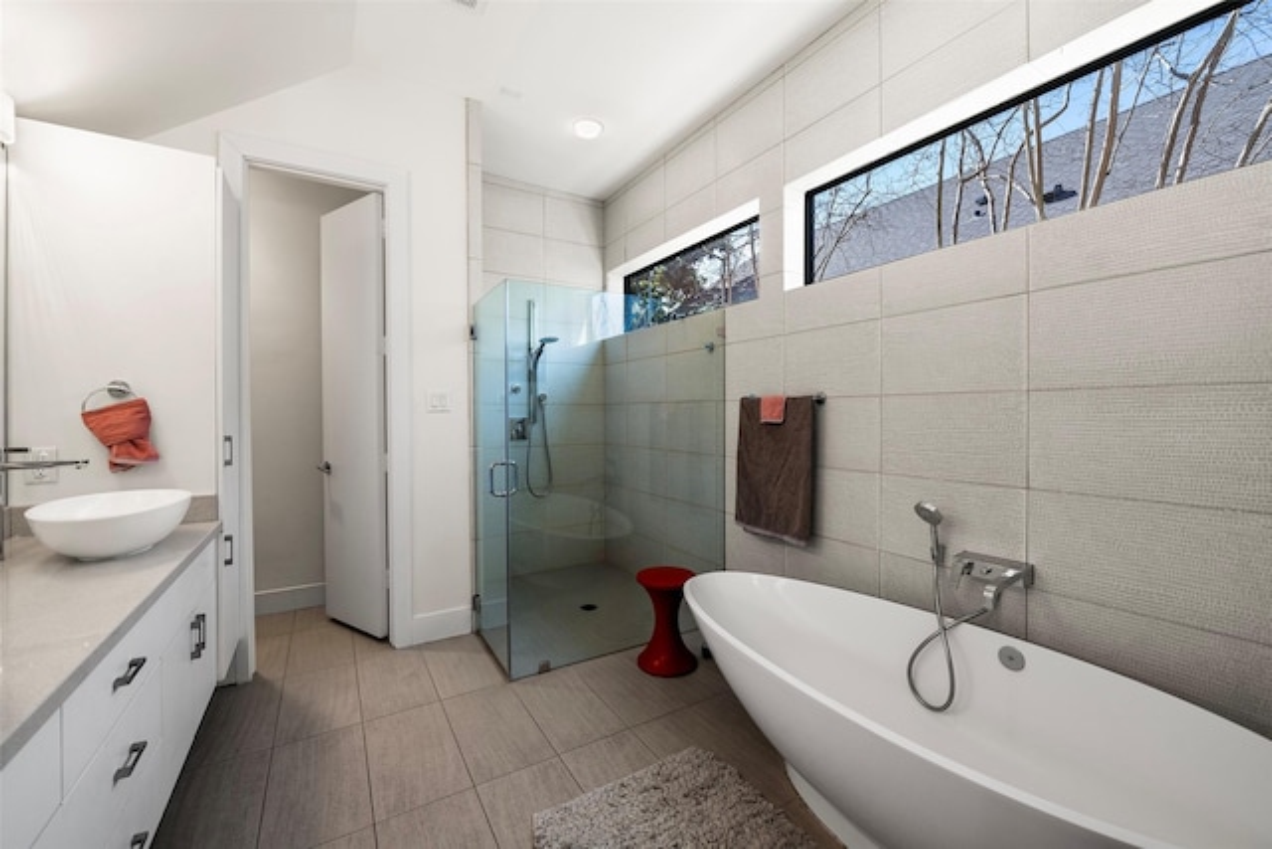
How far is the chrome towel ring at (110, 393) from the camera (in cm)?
179.8
